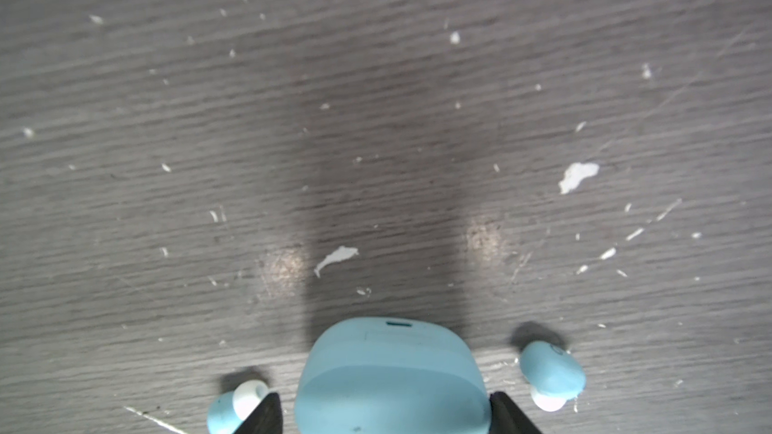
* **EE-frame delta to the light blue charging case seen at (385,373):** 0 mm to the right, 17 mm up, 2 mm back
